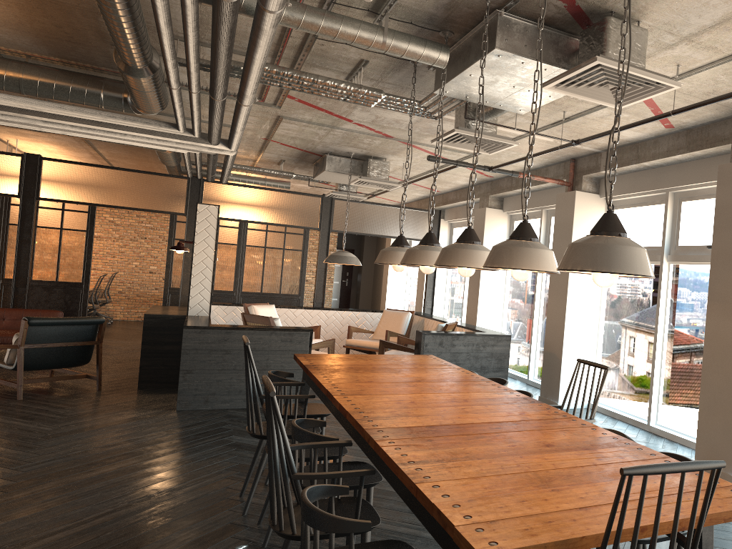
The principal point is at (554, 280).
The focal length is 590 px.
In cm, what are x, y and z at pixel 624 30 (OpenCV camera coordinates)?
(40, -144, 343)

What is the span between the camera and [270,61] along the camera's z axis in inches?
187

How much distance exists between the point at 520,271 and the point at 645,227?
4.45 metres

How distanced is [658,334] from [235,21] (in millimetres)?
4776

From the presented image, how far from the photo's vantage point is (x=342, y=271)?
17492 mm

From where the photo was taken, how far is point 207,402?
5.87 metres

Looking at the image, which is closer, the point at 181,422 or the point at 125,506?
the point at 125,506

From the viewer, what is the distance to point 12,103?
5252mm

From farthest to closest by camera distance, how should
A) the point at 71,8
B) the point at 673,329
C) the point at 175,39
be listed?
the point at 673,329 > the point at 175,39 > the point at 71,8

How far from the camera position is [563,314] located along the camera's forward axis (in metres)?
7.28

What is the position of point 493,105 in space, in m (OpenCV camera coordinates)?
(-0.48, -1.37, 4.64)

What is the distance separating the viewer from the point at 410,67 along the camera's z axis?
15.2 feet

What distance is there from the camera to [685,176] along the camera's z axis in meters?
6.13

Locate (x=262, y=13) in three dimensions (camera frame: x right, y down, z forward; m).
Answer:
(-1.42, -1.30, 2.89)

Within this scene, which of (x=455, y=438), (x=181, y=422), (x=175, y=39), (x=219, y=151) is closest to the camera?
(x=455, y=438)

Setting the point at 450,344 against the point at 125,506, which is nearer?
the point at 125,506

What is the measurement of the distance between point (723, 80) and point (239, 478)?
4.44 m

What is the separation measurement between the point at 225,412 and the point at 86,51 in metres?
3.37

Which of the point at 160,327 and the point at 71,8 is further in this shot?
the point at 160,327

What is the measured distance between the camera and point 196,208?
6.76 meters

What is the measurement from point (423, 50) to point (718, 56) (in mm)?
1922

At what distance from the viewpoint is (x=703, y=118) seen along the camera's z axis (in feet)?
17.5

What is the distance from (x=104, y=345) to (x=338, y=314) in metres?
3.54
